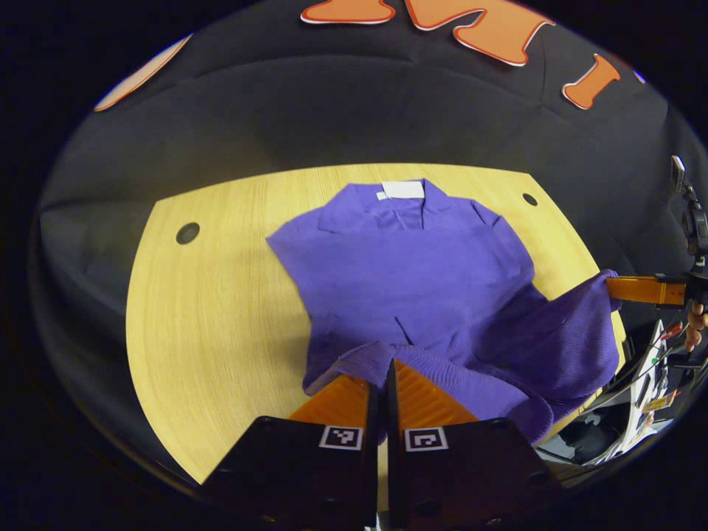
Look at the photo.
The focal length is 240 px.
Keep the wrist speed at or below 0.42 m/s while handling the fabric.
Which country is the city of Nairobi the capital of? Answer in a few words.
Kenya
Quick one: depth of the purple garment located at column 413, row 280?
36.0 cm
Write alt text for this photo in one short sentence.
Orange-fingered grippers handle a purple garment on a pale wooden table.
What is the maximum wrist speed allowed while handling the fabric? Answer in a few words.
0.42 m/s
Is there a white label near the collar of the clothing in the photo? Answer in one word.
Yes
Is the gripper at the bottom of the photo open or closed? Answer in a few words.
Closed, or nearly so
